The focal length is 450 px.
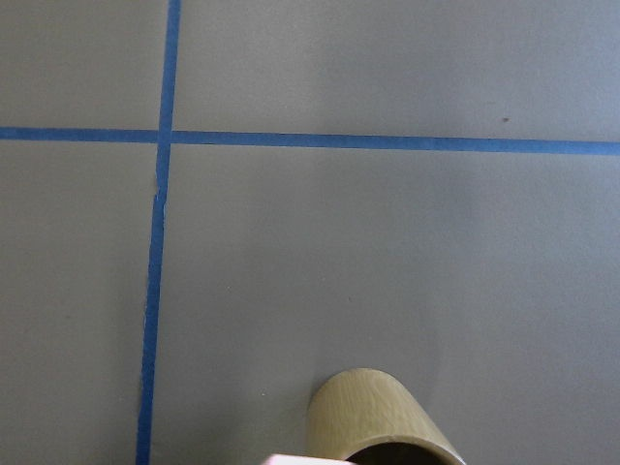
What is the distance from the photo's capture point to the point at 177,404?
12.89 inches

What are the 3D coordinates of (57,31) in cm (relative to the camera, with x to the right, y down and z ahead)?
(-20.1, -15.8, 35.3)

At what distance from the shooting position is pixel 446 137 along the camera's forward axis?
0.344 meters

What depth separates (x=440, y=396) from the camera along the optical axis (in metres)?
0.327

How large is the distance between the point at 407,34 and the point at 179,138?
0.195m

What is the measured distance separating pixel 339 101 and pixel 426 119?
69 millimetres

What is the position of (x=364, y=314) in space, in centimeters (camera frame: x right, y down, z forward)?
(4.0, 6.2, 33.2)

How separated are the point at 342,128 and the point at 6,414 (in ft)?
1.077

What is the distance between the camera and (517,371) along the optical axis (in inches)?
12.91

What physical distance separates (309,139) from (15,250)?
0.238 metres

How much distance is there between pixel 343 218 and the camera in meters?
0.339

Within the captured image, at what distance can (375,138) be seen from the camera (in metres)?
0.344

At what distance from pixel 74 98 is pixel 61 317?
0.552 feet

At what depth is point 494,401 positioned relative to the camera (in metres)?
0.326

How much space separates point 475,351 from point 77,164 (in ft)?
1.085

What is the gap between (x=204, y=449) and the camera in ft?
1.064

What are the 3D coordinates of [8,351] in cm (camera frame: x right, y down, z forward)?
(-22.5, 8.9, 33.1)

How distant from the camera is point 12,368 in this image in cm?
33.0
